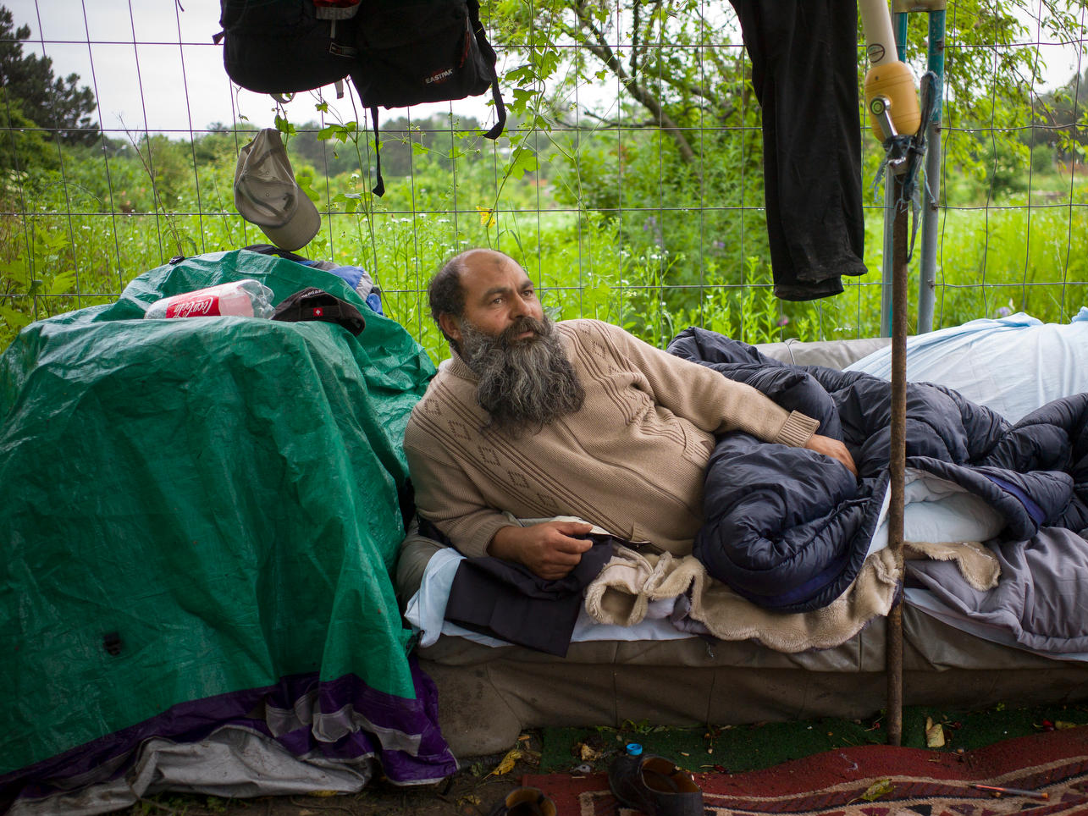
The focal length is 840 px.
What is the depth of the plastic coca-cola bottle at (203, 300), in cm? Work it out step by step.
Endpoints: (147, 308), (274, 308)
Physical size ≈ 34.1 cm
Size in pixels = 274 − 147 = 127 px
Depth = focal length × physical size / size in pixels = 840 × 34.1 / 127 = 225.5 cm
